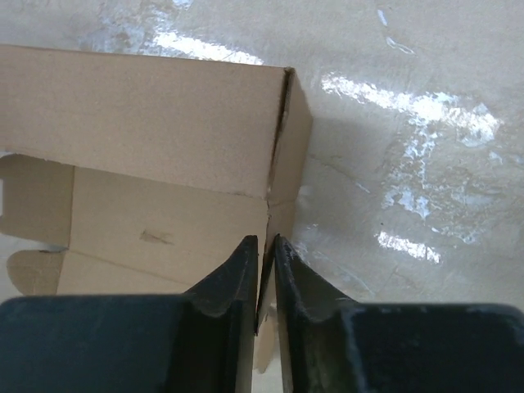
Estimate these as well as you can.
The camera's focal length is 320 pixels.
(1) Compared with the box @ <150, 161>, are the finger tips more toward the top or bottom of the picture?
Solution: The finger tips are nearer the bottom of the picture than the box @ <150, 161>.
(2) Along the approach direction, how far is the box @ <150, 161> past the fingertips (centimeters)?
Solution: About 1.5 cm along the axis.
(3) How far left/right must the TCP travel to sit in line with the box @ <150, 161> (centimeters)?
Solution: 4.7 cm to the left, approximately.
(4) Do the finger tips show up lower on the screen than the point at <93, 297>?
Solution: No.
